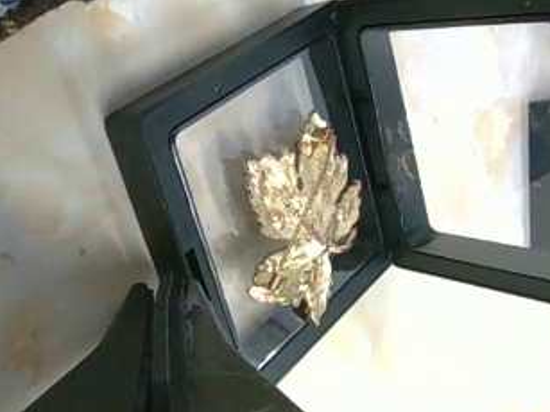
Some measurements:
Could you check if the open case at (506, 4) is closer to the camera than 37 centimetres?
Answer:
Yep.
Is there a brooch in view?
Answer:
Yep.
Distance of point (219, 224) from the lens? [centimeters] Just the number.
Answer:
16.4
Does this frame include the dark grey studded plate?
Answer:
Nope.
